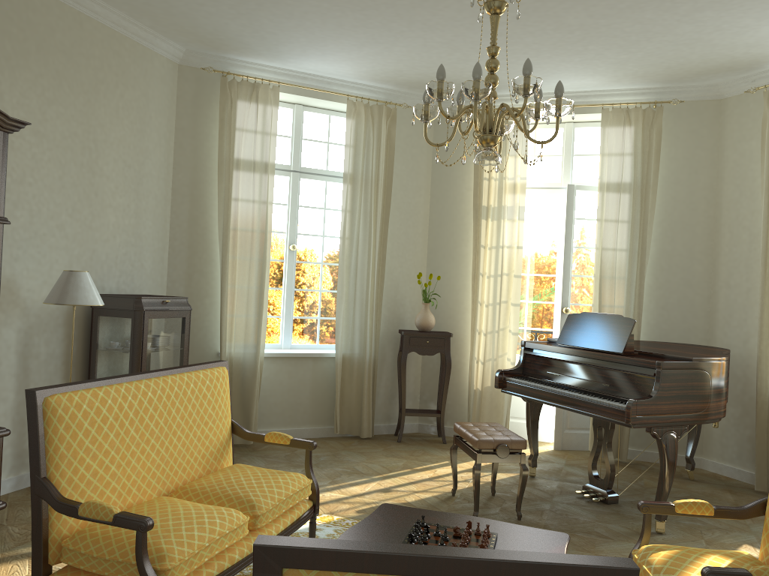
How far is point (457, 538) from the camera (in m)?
2.72
